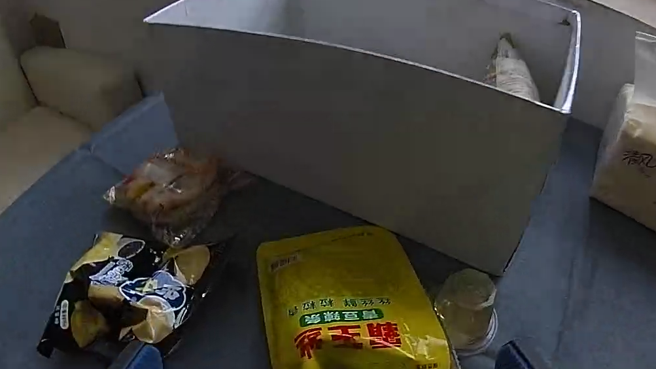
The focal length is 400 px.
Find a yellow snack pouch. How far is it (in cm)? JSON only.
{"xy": [344, 297], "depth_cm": 19.4}
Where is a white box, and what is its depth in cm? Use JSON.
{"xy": [333, 82], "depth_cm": 20.1}
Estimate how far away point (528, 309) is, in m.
0.216
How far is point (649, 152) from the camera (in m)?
0.213
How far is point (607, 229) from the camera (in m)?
0.251
